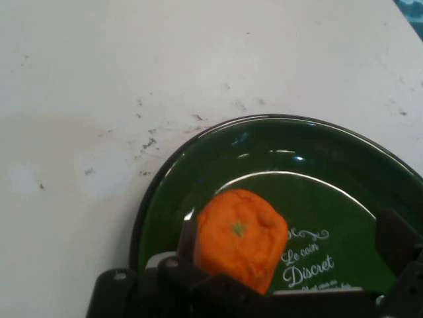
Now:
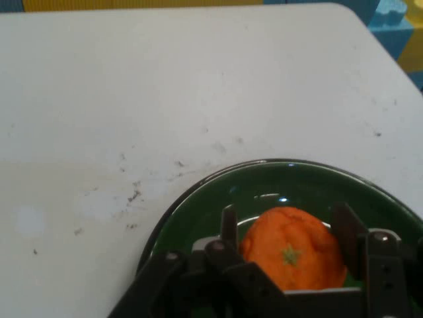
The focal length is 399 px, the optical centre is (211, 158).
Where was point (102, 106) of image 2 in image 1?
[121, 49]
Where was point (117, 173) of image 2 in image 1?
[132, 119]
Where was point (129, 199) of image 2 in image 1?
[143, 146]
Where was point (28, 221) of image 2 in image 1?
[36, 154]
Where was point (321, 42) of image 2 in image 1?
[352, 15]
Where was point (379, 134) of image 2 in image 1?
[405, 114]
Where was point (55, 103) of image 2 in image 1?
[73, 39]
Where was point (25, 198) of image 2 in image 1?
[34, 130]
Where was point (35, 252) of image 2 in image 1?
[41, 186]
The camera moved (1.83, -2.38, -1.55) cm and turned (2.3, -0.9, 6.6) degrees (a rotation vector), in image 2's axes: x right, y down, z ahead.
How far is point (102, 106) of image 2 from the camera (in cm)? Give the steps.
Match in image 1: (121, 49)
Lens distortion: small
Corrected for the turn = (121, 49) rotated by (-2.3, 0.9, -6.6) degrees = (118, 77)
Parallax in y = 77 − 106 = -29 px
Pixels from centre = 77 − 158 = -81 px
Depth = (focal length × move down − pixels from centre × move ahead) ÷ parallax = (399 × (-2.38) − (-81) × (-1.55)) ÷ (-29) = (-949.62 − 125.55) ÷ (-29) = -1075.17 ÷ (-29) = 37.1 cm
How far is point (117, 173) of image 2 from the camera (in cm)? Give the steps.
Match in image 1: (132, 119)
Lens distortion: small
Corrected for the turn = (132, 119) rotated by (-2.3, 0.9, -6.6) degrees = (136, 144)
Parallax in y = 144 − 173 = -29 px
Pixels from centre = 144 − 158 = -14 px
Depth = (focal length × move down − pixels from centre × move ahead) ÷ parallax = (399 × (-2.38) − (-14) × (-1.55)) ÷ (-29) = (-949.62 − 21.7) ÷ (-29) = -971.32 ÷ (-29) = 33.5 cm
